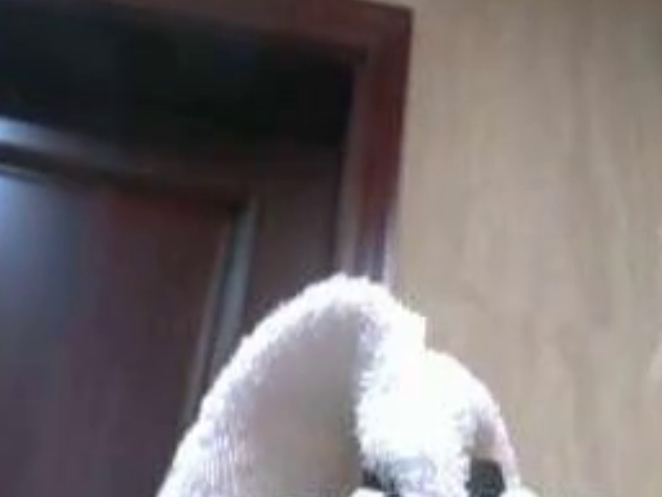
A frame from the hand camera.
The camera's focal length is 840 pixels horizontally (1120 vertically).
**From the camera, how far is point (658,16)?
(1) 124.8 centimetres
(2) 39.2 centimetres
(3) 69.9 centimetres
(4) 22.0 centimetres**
(1)

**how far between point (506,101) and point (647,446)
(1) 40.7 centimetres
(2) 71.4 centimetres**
(1)

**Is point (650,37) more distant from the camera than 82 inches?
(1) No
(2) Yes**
(1)

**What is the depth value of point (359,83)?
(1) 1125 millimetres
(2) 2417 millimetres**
(1)

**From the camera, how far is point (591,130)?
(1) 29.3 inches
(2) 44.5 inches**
(2)

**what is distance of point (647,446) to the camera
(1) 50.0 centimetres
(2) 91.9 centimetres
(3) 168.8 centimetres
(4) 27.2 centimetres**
(2)

